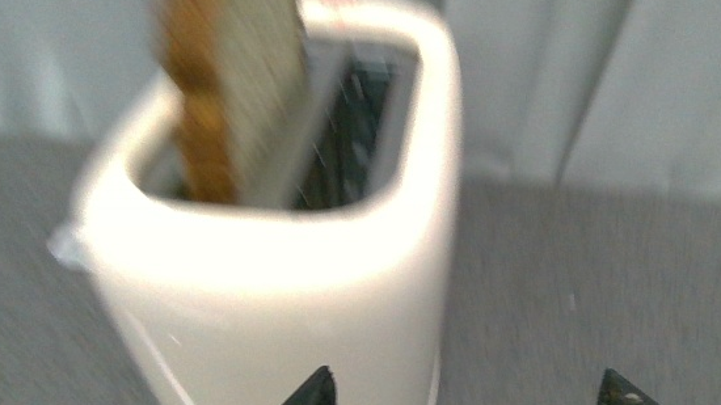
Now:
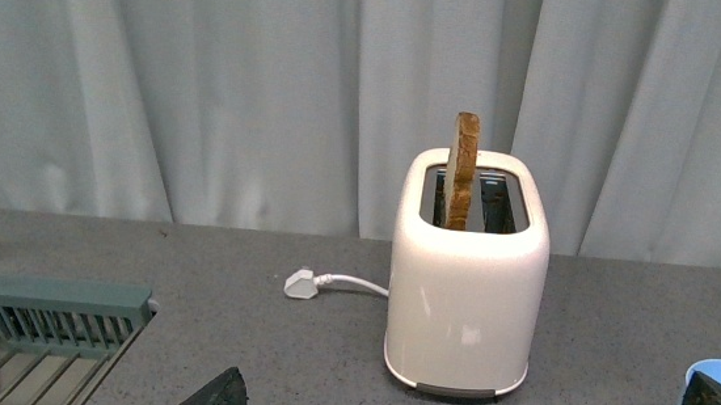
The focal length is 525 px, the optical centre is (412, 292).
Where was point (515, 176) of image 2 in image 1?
[415, 55]
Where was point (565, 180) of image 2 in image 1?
[542, 58]
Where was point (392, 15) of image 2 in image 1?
out of view
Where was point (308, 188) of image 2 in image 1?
[129, 69]
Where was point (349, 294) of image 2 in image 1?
hidden
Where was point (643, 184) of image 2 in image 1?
[673, 67]
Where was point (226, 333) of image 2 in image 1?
out of view
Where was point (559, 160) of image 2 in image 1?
[530, 22]
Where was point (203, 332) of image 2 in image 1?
out of view
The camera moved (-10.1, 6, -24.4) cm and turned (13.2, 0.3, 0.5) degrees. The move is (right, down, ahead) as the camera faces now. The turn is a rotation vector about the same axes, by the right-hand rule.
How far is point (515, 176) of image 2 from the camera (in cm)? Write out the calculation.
Match in image 1: (415, 55)
Lens distortion: small
Corrected for the turn = (415, 55) rotated by (-13.2, -0.3, -0.5) degrees = (411, 189)
Disparity in x = 411 - 515 = -104 px
Pixels from centre = 411 - 412 = -1 px
Depth = (focal length × move right - pixels from centre × move ahead) / disparity = (525 × (-10.1) - (-1) × (-24.4)) / (-104) = (-5302.5 - 24.4) / (-104) = -5326.9 / (-104) = 51.2 cm
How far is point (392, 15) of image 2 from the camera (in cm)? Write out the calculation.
Match in image 1: out of view, so can't triangulate
Depth by eye ≈ 57.5 cm
